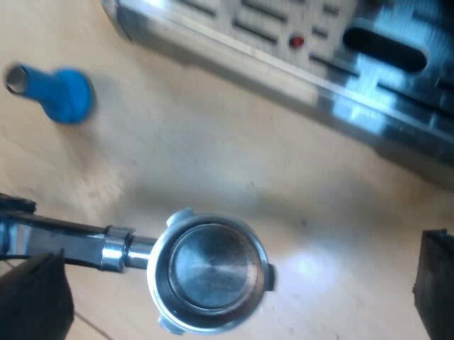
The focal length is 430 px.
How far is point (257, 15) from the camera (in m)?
0.295
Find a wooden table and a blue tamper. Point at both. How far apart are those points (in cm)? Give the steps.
Wooden table: pixel (213, 149), depth: about 36.1 cm
Blue tamper: pixel (60, 92), depth: about 36.9 cm
Gap across the image: about 13.8 cm
Depth gap = 36.9 - 36.1 = 0.8 cm
Total distance = sqrt(gap across the image^2 + depth gap^2) = sqrt(13.8^2 + 0.8^2) = 13.8 cm
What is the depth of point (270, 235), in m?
0.347
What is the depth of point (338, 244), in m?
0.334
